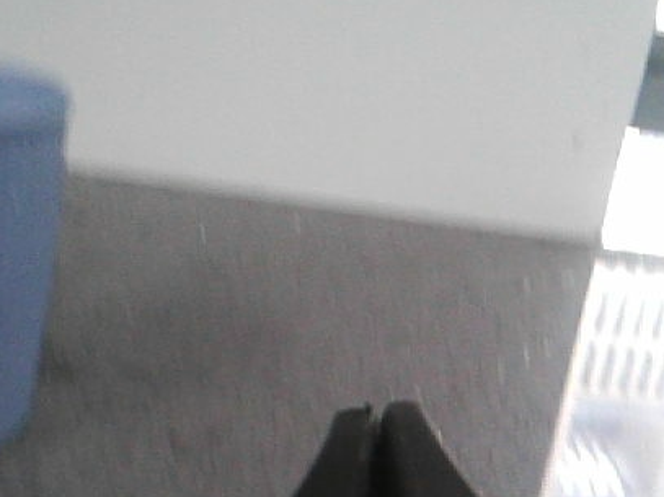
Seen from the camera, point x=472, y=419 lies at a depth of 33.9 cm.
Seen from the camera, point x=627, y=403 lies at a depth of 37.5 cm.
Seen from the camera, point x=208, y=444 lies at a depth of 29.2 cm.
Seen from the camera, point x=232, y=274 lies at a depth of 44.6 cm.
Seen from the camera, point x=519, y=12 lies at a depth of 55.2 cm.
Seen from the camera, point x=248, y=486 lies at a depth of 27.4 cm.
